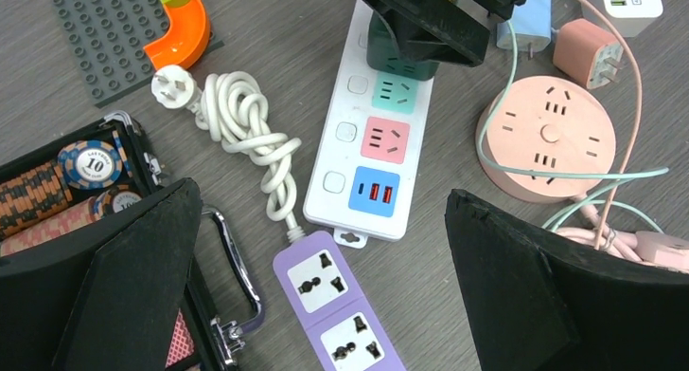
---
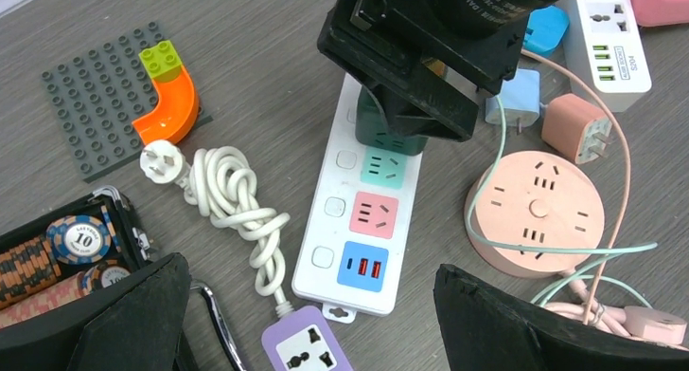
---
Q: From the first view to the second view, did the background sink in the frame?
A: yes
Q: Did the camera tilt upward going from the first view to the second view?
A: yes
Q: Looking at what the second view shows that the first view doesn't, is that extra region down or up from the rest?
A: up
